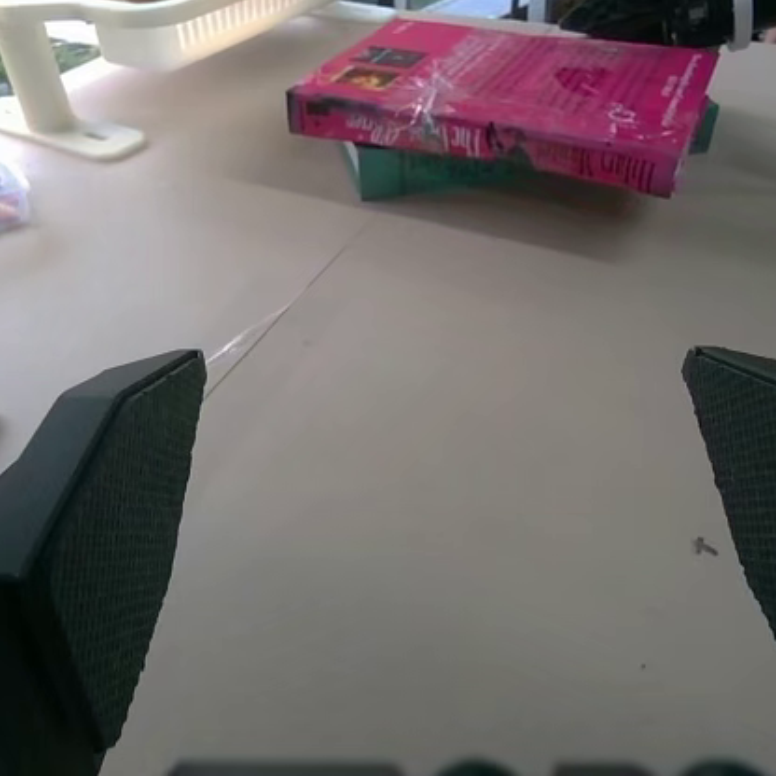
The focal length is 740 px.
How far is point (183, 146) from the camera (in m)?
0.52
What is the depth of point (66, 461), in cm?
6.8
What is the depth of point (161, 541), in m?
0.08
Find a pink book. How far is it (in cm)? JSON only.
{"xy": [569, 105], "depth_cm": 41.0}
